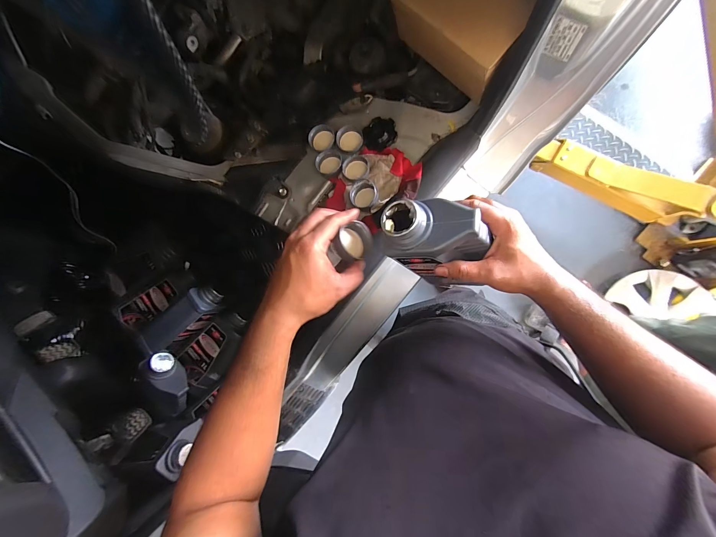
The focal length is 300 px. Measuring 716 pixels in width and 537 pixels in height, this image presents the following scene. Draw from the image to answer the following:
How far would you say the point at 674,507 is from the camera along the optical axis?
0.517 ft

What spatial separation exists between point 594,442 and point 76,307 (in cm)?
111.8

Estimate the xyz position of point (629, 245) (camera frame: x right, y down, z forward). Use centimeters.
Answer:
(112.1, -9.6, 125.7)

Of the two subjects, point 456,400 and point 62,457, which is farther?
point 62,457

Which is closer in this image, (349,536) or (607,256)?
(349,536)

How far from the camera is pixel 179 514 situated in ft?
0.998

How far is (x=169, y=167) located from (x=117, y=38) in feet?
0.868

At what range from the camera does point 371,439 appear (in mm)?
273

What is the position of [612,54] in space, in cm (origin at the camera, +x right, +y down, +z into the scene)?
(33.8, -28.4, 40.5)

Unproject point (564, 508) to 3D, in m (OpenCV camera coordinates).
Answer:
(0.115, 0.133, 0.169)

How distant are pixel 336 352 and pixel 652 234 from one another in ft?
4.579

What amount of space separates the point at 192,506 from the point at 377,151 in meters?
0.571

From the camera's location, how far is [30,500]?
0.282 metres

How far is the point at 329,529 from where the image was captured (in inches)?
8.05

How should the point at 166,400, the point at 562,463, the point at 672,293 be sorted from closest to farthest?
the point at 562,463
the point at 166,400
the point at 672,293

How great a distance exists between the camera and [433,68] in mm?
580

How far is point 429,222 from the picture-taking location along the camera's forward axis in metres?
0.326

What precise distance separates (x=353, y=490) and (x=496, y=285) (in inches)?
9.63

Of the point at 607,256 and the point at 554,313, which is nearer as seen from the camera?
the point at 554,313

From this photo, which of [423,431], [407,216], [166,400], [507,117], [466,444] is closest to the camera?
[466,444]

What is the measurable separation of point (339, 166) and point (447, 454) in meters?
0.493

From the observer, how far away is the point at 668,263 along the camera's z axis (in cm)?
119.5

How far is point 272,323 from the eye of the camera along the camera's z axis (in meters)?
0.324
